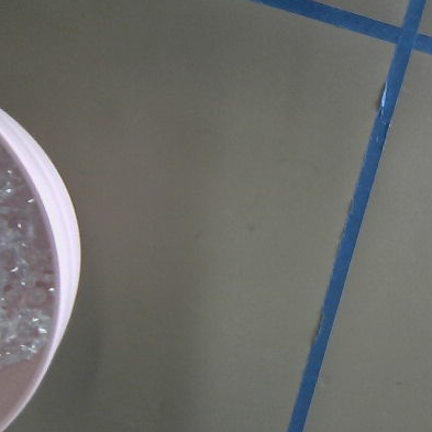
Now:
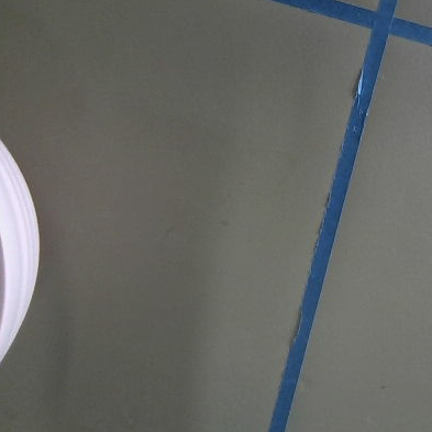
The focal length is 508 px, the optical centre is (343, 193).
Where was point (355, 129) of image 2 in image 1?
[378, 139]
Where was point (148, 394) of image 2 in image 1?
[177, 389]
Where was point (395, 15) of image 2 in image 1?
[419, 31]
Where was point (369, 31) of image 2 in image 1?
[394, 46]
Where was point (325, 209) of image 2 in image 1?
[348, 215]
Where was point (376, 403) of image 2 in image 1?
[392, 398]
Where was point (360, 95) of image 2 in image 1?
[383, 107]
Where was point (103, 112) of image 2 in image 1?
[137, 121]
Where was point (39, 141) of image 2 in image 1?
[74, 148]
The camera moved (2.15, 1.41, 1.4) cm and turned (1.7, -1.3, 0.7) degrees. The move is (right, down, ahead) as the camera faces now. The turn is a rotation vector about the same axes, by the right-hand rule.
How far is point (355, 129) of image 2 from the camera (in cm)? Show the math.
Same point in image 1: (378, 139)
Lens distortion: small
With the camera's turn undone = (378, 139) rotated by (-1.7, 1.3, -0.7) degrees = (389, 154)
Parallax in x = 389 - 355 = 34 px
Pixels from centre = 389 - 343 = 46 px
Depth = (focal length × move right - pixels from centre × move ahead) / parallax = (508 × 2.15 - 46 × 1.4) / 34 = (1092.2 - 64.4) / 34 = 1027.8 / 34 = 30.2 cm
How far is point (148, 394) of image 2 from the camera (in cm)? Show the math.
Same point in image 1: (177, 389)
Lens distortion: small
With the camera's turn undone = (177, 389) rotated by (-1.7, 1.3, -0.7) degrees = (190, 407)
Parallax in x = 190 - 148 = 42 px
Pixels from centre = 190 - 343 = -153 px
Depth = (focal length × move right - pixels from centre × move ahead) / parallax = (508 × 2.15 - (-153) × 1.4) / 42 = (1092.2 - (-214.2)) / 42 = 1306.4 / 42 = 31.1 cm
